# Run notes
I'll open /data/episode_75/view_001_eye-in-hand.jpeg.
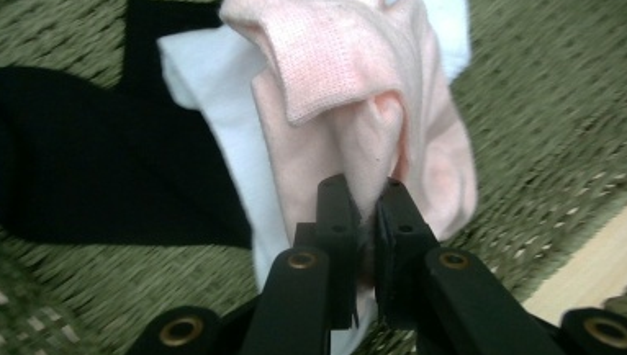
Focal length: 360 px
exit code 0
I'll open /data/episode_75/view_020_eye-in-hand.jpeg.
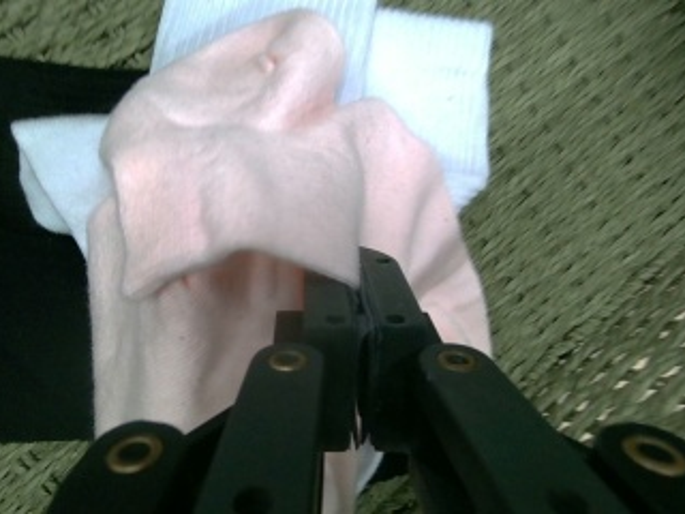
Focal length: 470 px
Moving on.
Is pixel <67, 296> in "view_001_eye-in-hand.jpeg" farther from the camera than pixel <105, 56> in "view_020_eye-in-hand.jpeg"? Yes.
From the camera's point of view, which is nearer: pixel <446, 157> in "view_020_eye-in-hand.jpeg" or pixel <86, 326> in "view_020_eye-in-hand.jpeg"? Pixel <86, 326> in "view_020_eye-in-hand.jpeg".
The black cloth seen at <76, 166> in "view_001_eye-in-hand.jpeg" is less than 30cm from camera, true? Yes.
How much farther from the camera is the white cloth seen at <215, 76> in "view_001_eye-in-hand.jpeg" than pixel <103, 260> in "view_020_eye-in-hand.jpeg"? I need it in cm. 5.0cm.
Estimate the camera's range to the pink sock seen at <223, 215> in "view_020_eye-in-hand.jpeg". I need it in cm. Roughly 10.0cm.
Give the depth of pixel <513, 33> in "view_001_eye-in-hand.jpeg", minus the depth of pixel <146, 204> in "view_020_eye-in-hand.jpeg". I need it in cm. 10.5cm.
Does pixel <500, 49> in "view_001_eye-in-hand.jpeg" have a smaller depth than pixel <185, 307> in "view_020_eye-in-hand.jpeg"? No.
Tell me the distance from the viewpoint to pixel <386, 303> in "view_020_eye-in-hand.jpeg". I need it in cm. Roughly 8.8cm.
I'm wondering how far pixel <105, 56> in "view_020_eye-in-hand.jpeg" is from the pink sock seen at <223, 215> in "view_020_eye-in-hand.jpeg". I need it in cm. Roughly 9.3cm.
